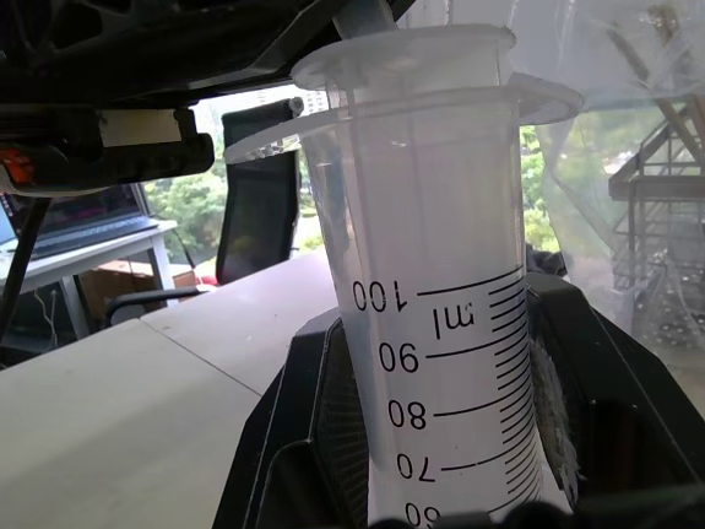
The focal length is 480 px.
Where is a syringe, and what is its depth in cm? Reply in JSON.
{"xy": [429, 307], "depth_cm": 7.5}
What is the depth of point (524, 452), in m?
0.09
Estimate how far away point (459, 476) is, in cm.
8.4
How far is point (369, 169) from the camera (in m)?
0.07
